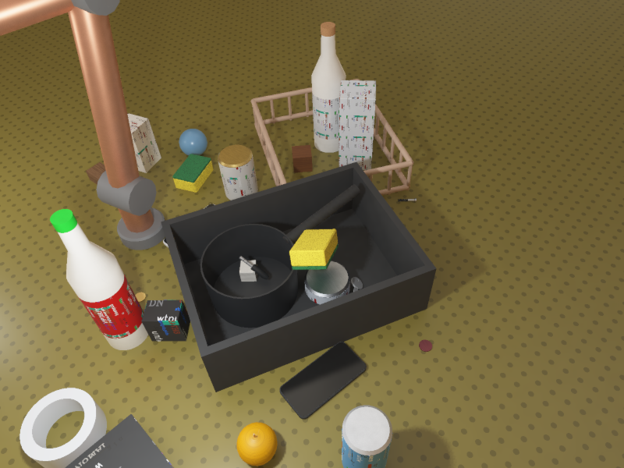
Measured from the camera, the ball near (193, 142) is 1.19 m away.
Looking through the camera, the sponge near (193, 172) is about 1.15 m away.
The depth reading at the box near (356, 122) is 1.09 m.
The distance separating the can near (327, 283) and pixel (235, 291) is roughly 0.18 m.
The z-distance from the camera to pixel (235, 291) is 0.96 m.
